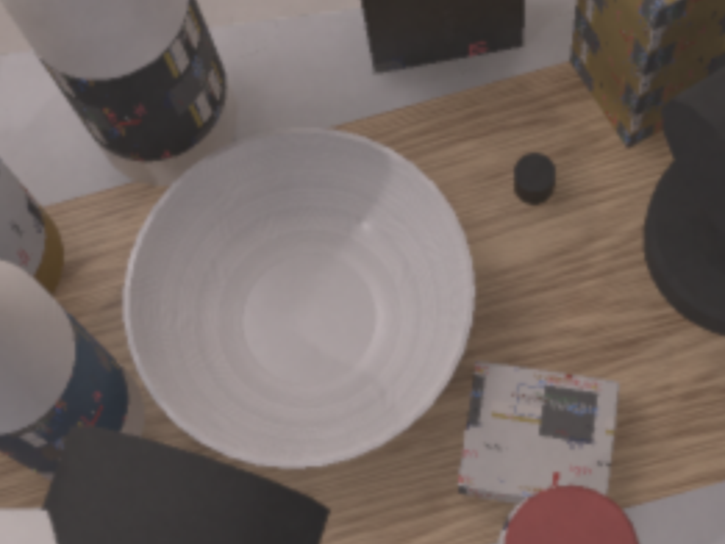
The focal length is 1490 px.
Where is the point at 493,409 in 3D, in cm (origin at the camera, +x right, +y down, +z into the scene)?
(7.0, 7.3, 80.3)

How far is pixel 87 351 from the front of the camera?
28.77 inches

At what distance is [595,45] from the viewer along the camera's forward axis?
32.37 inches

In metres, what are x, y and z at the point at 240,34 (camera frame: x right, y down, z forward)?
(-0.076, -0.147, 0.914)

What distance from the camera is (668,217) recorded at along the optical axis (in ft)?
2.690

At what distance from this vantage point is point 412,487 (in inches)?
32.44

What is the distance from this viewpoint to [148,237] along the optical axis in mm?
820

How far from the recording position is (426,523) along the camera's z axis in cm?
81.8

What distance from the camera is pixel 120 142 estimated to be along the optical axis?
826 mm

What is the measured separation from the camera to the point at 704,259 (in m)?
0.811

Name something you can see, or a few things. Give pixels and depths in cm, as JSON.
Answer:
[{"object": "bowl", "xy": [298, 298], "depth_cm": 85.7}]
